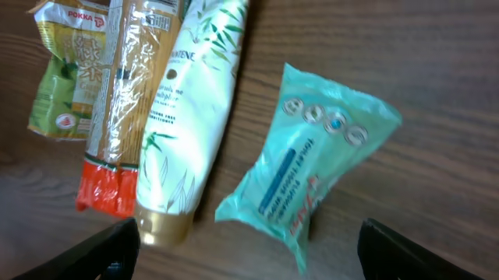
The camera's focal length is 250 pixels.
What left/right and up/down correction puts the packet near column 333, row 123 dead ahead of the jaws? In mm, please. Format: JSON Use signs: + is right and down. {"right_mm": 55, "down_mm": -13}
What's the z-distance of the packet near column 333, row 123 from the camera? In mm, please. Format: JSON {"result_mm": 162}
